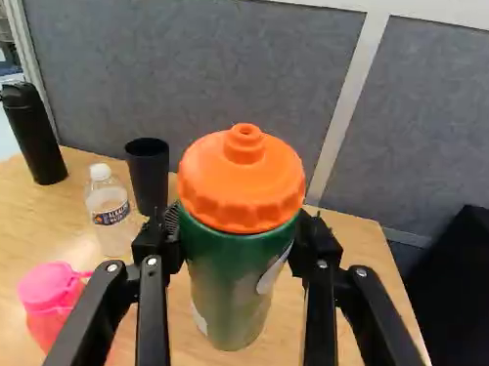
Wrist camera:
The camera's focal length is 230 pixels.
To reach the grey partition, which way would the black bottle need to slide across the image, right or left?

right

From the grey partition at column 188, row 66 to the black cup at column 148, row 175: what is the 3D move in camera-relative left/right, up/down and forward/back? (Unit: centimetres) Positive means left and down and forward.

[6.3, 26.0, -9.2]

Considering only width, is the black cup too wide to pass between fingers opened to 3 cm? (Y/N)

Y

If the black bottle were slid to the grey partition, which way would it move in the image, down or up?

up

